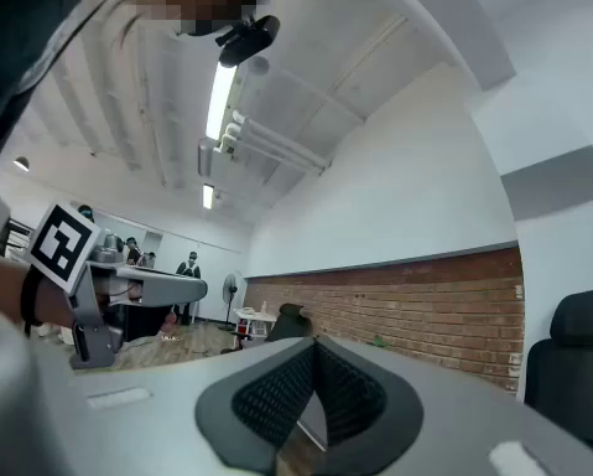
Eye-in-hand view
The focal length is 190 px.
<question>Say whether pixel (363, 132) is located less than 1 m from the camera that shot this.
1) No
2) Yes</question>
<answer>1) No</answer>
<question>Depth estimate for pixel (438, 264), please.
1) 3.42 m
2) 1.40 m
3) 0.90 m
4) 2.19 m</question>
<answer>3) 0.90 m</answer>
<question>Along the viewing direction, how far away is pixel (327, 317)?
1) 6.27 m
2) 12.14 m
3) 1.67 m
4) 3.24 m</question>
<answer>3) 1.67 m</answer>
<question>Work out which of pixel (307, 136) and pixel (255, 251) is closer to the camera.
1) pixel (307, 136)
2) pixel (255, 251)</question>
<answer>1) pixel (307, 136)</answer>
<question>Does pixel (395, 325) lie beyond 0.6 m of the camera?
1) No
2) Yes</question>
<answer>2) Yes</answer>
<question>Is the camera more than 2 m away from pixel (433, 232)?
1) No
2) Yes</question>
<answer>1) No</answer>
